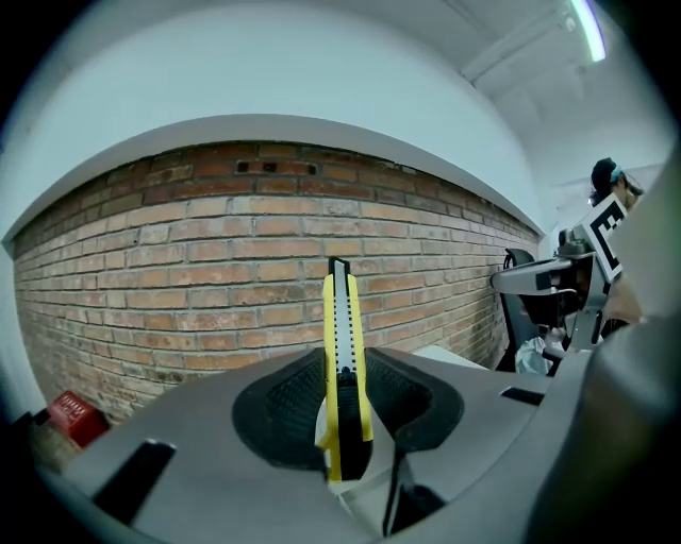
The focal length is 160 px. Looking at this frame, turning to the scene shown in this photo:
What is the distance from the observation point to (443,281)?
0.568 meters

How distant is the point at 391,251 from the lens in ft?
1.605

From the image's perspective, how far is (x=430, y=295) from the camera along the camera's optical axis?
546 millimetres

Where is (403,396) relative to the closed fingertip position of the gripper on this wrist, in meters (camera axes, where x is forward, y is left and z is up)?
(-0.048, -0.022, -0.007)

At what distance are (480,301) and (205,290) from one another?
1.113 metres

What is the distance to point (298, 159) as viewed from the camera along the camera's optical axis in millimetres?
394

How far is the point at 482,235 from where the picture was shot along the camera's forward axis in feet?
2.224

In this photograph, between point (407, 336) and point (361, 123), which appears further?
point (407, 336)

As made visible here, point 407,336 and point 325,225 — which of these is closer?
point 325,225

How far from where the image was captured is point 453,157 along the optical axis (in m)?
0.417

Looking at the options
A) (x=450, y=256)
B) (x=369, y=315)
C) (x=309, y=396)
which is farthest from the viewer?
(x=450, y=256)

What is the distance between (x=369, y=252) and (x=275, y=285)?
10.93 inches

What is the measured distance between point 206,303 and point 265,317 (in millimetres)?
154

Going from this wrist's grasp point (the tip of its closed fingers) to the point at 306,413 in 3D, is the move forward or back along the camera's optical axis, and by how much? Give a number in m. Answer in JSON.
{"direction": "back", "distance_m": 0.038}

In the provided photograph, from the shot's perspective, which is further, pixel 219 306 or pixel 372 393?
pixel 219 306

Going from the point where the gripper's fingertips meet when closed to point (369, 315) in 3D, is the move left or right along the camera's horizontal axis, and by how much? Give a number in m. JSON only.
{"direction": "right", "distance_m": 0.076}

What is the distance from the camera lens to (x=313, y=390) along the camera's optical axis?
0.081 m

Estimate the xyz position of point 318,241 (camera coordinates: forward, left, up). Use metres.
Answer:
(0.417, 0.060, 0.079)

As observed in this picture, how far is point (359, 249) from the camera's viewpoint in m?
0.455

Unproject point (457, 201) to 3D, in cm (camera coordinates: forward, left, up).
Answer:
(60.5, -52.6, 32.1)

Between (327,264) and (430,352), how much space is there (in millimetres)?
488

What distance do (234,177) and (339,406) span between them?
506mm

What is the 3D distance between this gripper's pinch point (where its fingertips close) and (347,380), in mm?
25

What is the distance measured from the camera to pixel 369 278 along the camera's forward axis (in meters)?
0.465

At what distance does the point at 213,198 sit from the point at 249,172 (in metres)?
0.116

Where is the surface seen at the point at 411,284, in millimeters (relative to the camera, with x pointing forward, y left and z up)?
(516, -235, -43)

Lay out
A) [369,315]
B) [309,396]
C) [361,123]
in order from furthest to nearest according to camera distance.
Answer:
[369,315]
[361,123]
[309,396]
